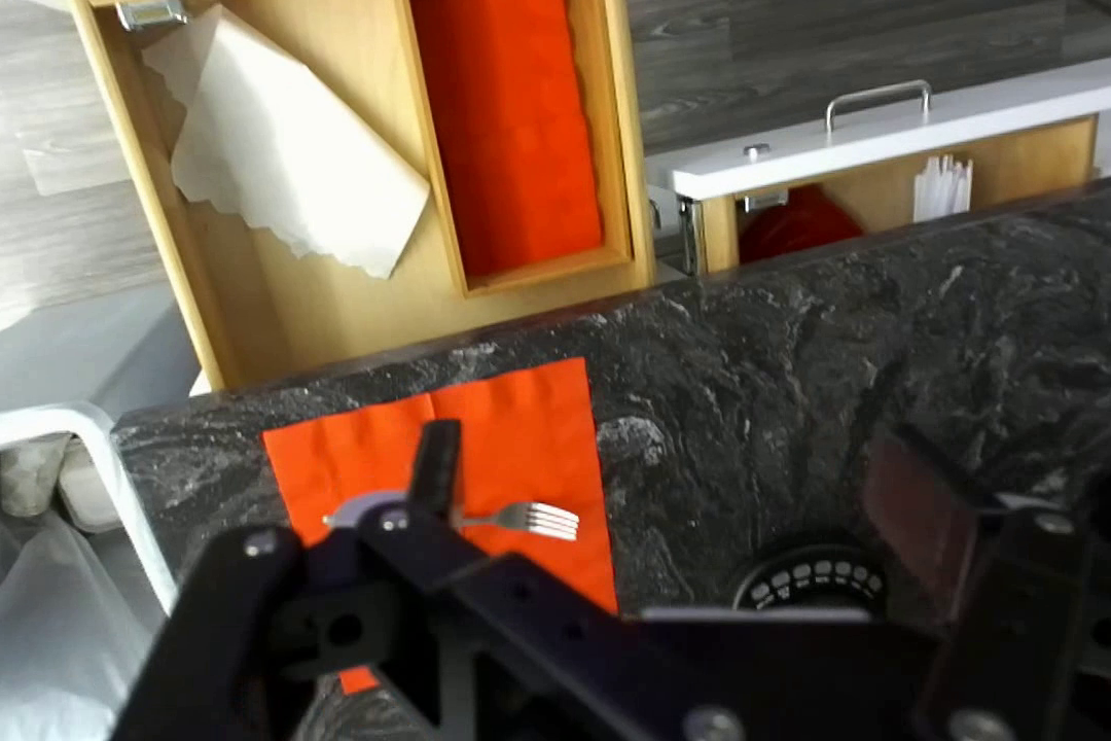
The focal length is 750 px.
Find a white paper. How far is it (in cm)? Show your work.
Position in the image: (282, 157)
Endpoints: (231, 212), (324, 83)
Span in pixels = √((324 - 231)² + (212 - 83)²) = 159 px
Physical span ≈ 13.0 cm
Depth = focal length × physical span / span in pixels = 750 × 13.0 / 159 = 61.3 cm
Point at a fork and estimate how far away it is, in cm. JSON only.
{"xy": [538, 518], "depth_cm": 61.6}
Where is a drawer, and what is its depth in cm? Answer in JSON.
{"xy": [287, 315], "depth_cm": 66.8}
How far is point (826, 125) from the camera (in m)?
0.692
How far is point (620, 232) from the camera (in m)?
0.671
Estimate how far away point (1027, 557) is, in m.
0.102
